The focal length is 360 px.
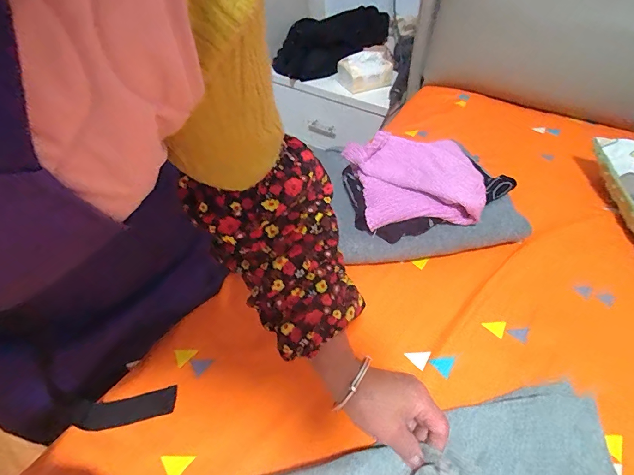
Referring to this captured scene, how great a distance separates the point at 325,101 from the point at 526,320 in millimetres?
846

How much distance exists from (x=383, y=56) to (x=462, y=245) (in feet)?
2.47

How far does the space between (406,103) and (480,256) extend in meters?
0.60

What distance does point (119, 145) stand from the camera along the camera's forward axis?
6.58 inches

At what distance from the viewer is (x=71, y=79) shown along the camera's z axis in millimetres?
139

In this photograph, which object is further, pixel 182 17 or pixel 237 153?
pixel 237 153

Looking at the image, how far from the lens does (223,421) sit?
1.299 feet

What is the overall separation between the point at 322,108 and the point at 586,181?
727 millimetres

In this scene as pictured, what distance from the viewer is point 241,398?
16.14 inches

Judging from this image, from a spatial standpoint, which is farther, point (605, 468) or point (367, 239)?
point (367, 239)

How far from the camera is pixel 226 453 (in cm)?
37.3

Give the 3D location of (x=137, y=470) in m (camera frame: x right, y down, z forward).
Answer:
(-0.171, 0.225, 0.370)

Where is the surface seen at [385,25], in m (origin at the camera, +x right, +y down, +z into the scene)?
(0.207, -0.634, 1.055)

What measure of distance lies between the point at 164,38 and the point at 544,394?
445 millimetres

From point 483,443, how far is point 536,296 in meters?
0.23

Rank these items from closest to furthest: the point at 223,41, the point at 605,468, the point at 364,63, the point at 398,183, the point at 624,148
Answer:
the point at 223,41 → the point at 605,468 → the point at 398,183 → the point at 624,148 → the point at 364,63

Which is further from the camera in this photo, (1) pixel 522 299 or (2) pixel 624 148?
(2) pixel 624 148

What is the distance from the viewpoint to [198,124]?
227 millimetres

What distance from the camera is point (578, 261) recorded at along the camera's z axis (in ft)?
1.62

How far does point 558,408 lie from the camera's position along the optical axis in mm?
347

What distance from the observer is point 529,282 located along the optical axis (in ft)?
1.58

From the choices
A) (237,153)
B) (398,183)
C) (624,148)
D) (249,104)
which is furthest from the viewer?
(624,148)

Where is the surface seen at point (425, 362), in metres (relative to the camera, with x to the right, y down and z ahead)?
(0.130, 0.148, 0.414)
